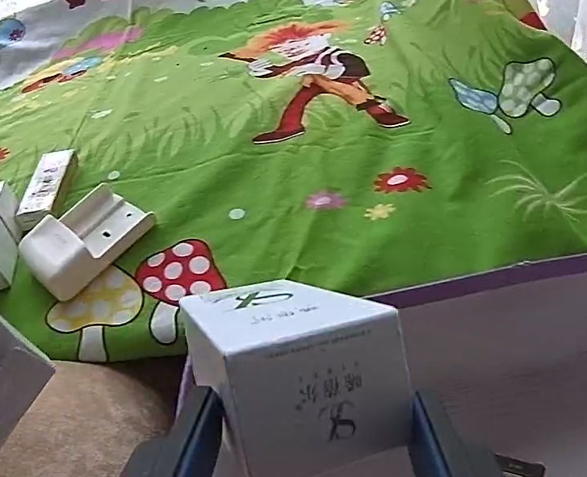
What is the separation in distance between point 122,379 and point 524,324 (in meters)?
0.23

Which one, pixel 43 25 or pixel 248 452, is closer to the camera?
pixel 248 452

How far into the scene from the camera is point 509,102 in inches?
14.03

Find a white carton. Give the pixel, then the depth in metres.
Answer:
[308, 373], 0.100 metres

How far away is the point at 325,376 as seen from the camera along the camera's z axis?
100mm

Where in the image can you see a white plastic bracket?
(82, 244)

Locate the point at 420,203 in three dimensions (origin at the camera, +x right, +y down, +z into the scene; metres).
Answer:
(0.077, -0.022, 0.296)

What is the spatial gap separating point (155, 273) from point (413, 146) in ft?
0.64

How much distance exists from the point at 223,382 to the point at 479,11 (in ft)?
1.32

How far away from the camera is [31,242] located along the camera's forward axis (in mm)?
288

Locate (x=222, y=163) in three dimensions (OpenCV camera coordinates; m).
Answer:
(-0.051, -0.054, 0.350)

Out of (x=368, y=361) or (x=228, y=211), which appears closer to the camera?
(x=368, y=361)

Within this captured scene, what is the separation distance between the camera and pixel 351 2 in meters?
0.56

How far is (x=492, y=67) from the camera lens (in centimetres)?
37.8

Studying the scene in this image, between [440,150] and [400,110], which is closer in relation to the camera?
[440,150]

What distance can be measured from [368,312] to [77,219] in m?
0.28

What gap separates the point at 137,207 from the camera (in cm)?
33.6

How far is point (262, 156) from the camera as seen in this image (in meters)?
0.36

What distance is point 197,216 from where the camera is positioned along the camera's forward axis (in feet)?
1.04
